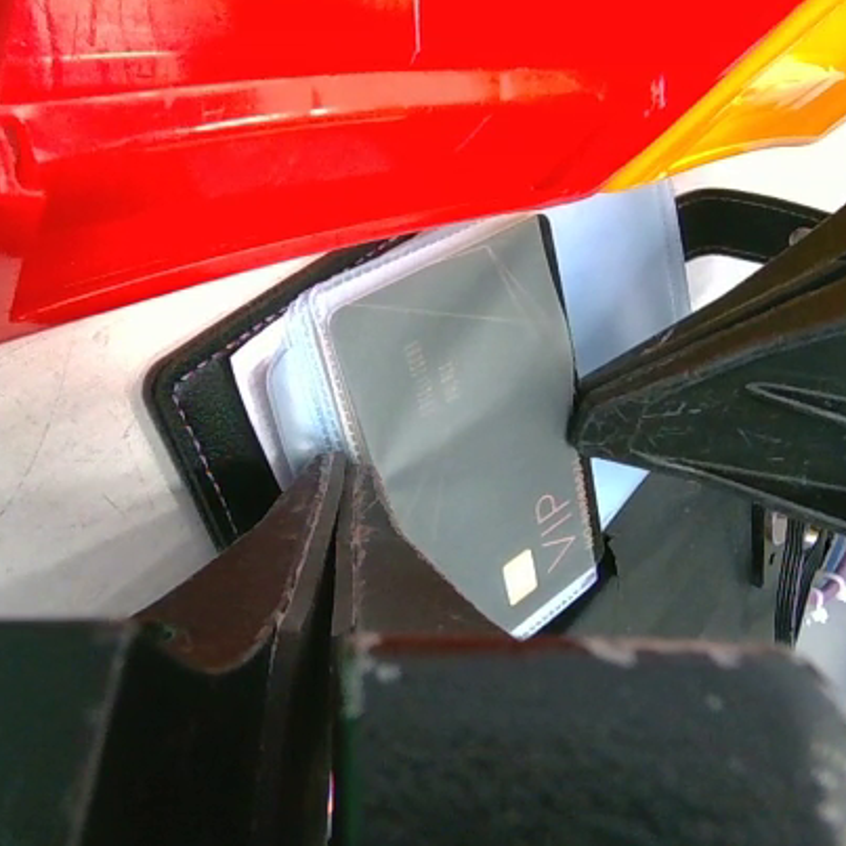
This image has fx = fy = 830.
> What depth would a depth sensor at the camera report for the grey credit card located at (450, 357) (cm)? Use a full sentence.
In this image, the depth of the grey credit card located at (450, 357) is roughly 16.4 cm.
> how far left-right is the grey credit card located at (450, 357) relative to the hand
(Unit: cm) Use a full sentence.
The horizontal offset in the image from the tool tip to the grey credit card located at (450, 357) is 2.1 cm right.
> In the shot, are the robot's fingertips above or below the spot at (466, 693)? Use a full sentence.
In the shot, the robot's fingertips are above the spot at (466, 693).
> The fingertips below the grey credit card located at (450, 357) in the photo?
Yes.
